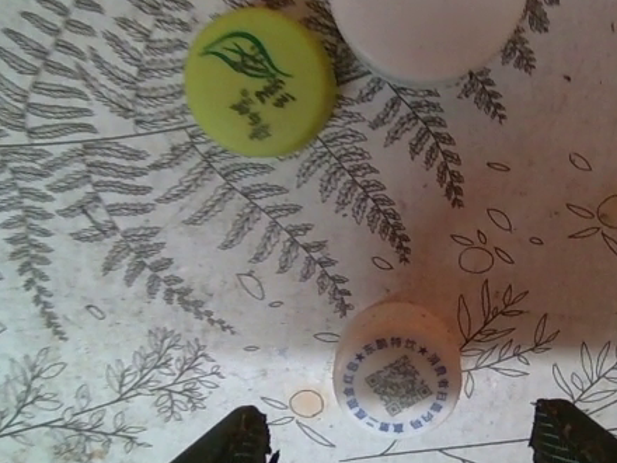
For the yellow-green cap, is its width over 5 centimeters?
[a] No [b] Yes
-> [a]
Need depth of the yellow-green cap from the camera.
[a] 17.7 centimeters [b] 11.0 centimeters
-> [b]
